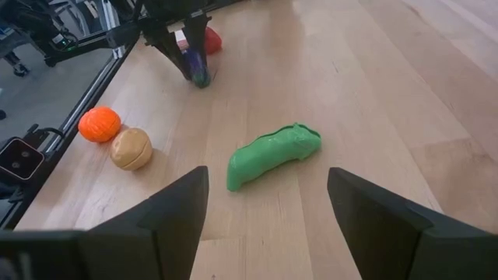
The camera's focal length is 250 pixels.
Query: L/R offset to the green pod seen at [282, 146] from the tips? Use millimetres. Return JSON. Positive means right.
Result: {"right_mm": 19}
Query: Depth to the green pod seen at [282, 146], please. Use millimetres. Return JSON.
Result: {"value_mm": 220}
